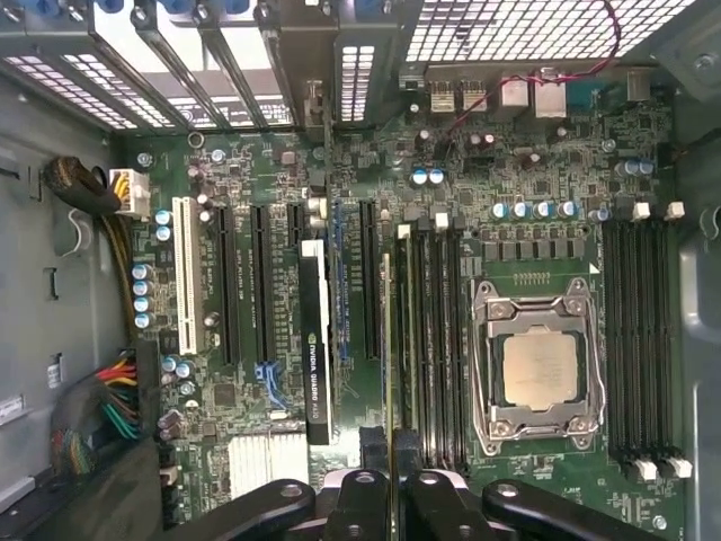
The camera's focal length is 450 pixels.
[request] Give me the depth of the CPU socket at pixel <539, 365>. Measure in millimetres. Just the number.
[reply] 256
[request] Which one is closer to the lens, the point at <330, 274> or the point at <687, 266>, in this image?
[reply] point at <330, 274>
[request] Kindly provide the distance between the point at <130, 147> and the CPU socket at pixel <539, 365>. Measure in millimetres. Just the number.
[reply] 266
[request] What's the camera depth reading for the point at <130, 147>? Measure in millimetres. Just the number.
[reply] 253
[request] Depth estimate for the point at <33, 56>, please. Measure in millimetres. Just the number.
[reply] 158
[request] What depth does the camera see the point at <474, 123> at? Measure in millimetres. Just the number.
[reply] 259
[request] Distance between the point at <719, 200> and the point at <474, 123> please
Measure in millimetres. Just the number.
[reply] 138
